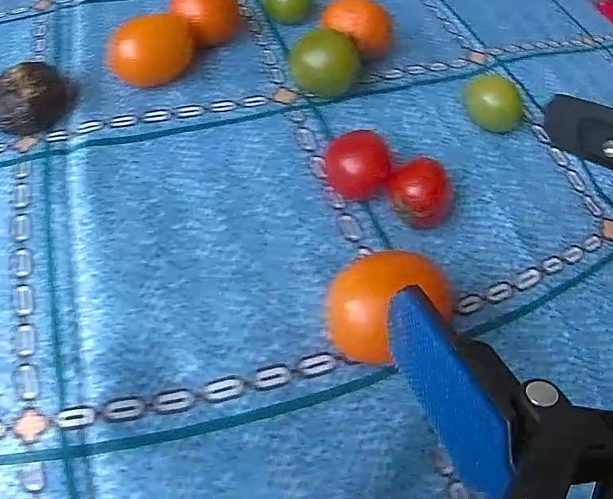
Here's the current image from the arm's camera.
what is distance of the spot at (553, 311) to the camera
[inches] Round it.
7 inches

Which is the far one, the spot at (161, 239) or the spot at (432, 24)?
The spot at (432, 24)

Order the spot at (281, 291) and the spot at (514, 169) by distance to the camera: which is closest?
The spot at (281, 291)

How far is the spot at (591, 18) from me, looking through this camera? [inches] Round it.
13 inches

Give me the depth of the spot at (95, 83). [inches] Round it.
9 inches

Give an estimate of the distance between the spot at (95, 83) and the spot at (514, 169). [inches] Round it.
8 inches

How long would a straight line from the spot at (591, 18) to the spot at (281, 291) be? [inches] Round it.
14 inches

